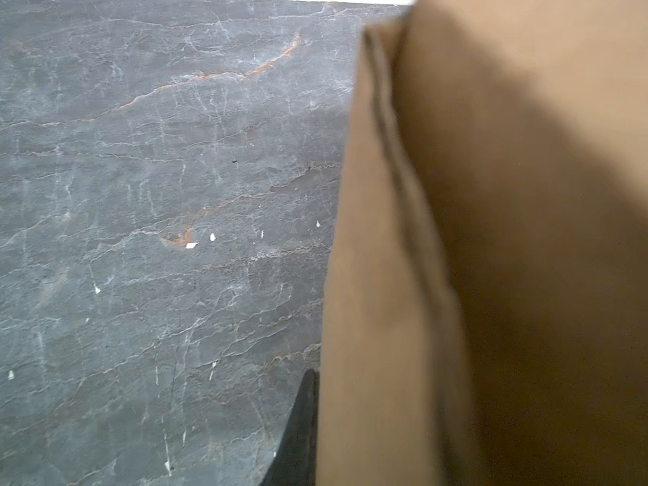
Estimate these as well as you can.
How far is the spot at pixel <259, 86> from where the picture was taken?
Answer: approx. 9.4 inches
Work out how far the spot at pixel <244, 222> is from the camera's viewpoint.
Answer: approx. 7.6 inches
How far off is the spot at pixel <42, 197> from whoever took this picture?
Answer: approx. 7.5 inches
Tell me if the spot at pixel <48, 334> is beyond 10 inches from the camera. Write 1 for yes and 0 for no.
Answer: 0
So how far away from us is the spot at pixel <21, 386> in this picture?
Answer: approx. 6.0 inches
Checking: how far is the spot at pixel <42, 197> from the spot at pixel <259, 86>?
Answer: approx. 7.0 inches
